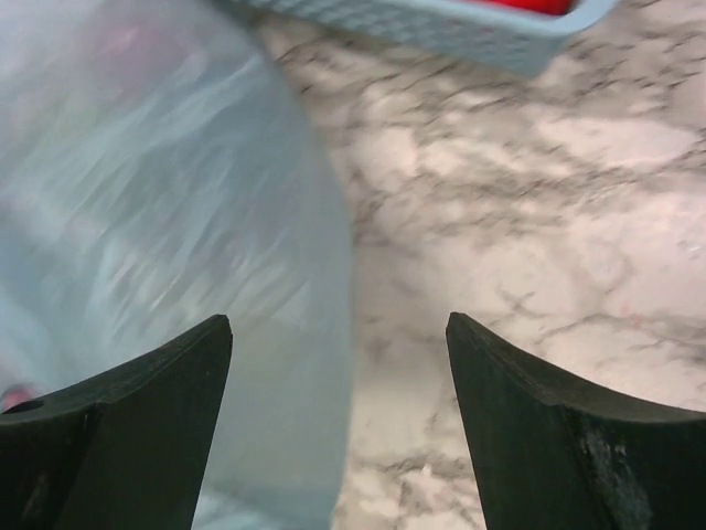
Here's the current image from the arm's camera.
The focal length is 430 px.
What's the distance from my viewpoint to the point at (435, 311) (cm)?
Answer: Approximately 26.3 centimetres.
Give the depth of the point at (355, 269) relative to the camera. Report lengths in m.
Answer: Approximately 0.274 metres.
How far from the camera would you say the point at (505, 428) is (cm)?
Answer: Approximately 9.1 centimetres.
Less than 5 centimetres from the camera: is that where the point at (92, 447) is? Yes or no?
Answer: No.
